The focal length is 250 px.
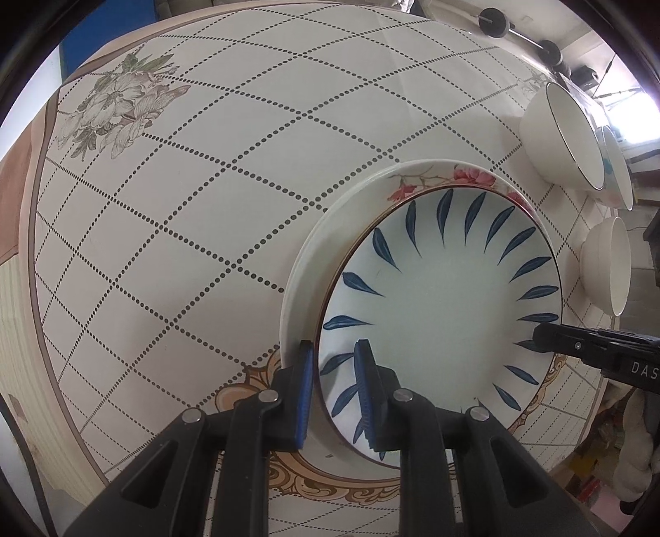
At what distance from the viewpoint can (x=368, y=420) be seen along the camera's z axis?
0.231 ft

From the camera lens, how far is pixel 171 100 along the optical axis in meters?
0.132

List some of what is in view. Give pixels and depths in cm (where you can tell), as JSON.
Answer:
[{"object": "tablecloth", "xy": [206, 215], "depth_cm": 14.5}, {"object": "dark-rimmed white bowl", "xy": [565, 136]}, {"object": "plain white bowl", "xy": [610, 269]}, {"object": "spotted bowl", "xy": [619, 174]}]

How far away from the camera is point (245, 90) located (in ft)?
0.458

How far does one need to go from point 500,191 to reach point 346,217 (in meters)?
0.101

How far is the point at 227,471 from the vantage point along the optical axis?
4.4 centimetres

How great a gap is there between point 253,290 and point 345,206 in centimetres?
7.8

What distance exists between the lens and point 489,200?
123mm

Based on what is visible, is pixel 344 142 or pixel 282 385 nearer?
pixel 282 385

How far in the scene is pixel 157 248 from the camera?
0.142 m

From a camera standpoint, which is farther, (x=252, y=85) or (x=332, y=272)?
(x=252, y=85)

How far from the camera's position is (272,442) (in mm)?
62

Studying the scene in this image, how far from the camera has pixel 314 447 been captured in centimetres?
16.5

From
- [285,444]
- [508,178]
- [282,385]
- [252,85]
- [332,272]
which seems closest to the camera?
[285,444]

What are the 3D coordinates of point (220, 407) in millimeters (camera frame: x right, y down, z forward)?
(-80, 91, 155)

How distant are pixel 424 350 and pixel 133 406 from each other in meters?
0.235

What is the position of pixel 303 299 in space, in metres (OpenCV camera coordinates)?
(-0.013, 0.008, 0.115)

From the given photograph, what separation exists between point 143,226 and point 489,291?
0.802 feet
